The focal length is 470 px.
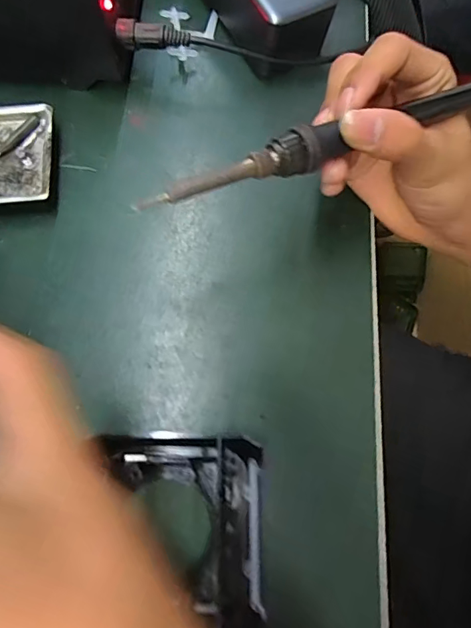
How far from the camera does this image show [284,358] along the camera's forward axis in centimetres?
27.4

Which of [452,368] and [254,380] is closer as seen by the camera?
[254,380]

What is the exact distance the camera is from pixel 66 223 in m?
0.289

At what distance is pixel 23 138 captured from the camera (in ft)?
0.945

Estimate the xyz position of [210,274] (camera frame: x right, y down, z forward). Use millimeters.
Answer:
(-15, -24, 284)

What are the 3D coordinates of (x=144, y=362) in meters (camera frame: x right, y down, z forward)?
(-0.052, 0.028, 0.270)

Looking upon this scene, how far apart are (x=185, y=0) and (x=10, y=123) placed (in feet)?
0.541

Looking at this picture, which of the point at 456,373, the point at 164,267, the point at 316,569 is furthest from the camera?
the point at 456,373

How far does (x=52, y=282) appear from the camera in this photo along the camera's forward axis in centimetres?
28.1

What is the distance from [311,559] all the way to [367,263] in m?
0.164

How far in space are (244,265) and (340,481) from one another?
13.2 cm

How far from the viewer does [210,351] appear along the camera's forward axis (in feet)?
0.894

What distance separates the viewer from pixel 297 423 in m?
0.268

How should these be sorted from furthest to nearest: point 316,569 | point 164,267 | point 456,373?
point 456,373 → point 164,267 → point 316,569

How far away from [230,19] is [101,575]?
0.355 metres

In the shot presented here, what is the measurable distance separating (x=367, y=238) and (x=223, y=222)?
0.297 ft

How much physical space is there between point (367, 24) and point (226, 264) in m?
0.225

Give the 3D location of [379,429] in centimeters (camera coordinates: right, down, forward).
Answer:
(7.9, 6.3, 26.6)

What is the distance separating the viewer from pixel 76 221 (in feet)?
0.950

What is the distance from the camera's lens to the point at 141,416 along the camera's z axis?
0.261m

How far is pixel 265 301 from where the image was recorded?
0.279 m

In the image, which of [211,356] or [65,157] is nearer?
[211,356]

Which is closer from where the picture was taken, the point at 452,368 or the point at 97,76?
the point at 97,76
